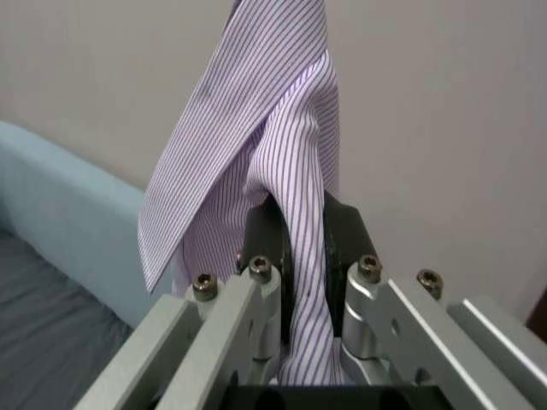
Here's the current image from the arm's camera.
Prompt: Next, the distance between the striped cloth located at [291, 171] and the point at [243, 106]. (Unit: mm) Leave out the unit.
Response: 37

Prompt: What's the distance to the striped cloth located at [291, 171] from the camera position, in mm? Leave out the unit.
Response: 118

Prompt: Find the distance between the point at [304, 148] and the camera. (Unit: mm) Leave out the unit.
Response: 122

